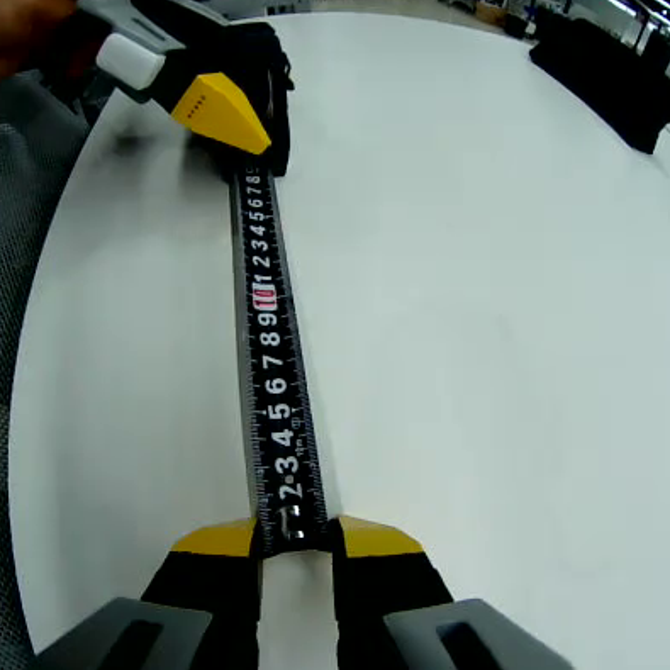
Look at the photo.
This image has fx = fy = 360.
**The tape measure at (279,426) is how far from the camera in centimetres?**
12.6

**the tape measure at (279,426) how wide
(in centimetres)**
2.4

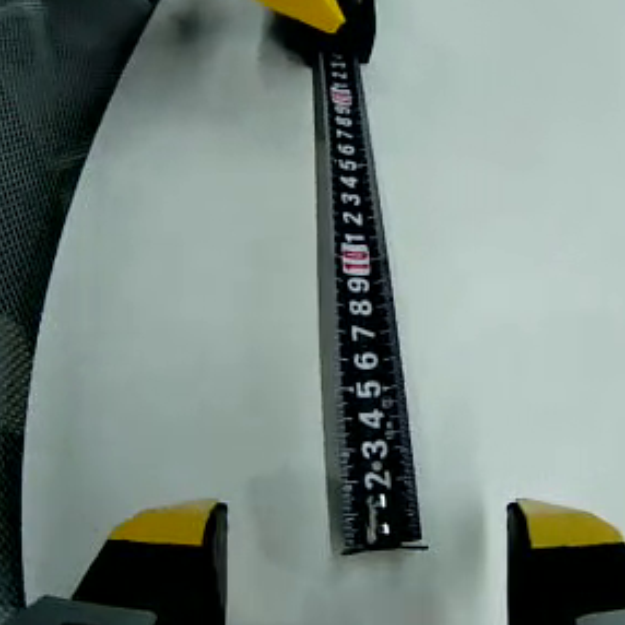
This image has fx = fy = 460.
**The tape measure at (366,396) is how far from the camera in centimetres?**
14.5

